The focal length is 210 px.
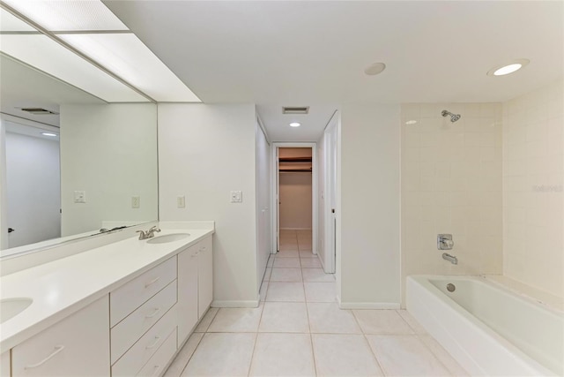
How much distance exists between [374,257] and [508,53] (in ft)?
6.07

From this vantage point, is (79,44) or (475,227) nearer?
(79,44)

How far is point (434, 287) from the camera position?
75.4 inches

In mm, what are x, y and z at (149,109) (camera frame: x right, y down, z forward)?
(-1333, -788, 2082)

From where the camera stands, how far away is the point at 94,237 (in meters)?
1.51

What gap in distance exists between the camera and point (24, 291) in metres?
0.89

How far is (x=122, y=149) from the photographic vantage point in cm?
181

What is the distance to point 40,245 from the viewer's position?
1195 mm

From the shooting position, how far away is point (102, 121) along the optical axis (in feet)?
5.44

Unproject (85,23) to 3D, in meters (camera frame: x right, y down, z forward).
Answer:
(-1.12, -0.94, 1.19)

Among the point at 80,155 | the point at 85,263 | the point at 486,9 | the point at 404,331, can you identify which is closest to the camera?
the point at 486,9

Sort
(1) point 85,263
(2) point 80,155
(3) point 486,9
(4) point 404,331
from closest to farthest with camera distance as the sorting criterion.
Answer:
(3) point 486,9 → (1) point 85,263 → (2) point 80,155 → (4) point 404,331

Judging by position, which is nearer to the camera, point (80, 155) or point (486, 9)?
point (486, 9)

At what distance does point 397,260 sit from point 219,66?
2400 mm

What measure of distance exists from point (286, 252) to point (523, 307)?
3061 mm

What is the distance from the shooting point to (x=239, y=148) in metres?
2.15

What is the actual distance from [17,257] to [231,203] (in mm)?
1390

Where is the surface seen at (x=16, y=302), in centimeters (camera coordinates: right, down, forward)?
(-109, 47, 85)

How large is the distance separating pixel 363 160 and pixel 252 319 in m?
1.91

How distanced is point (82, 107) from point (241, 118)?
121cm

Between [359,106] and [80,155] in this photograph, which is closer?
[80,155]

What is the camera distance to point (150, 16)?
3.43ft

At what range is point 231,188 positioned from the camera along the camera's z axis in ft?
7.07
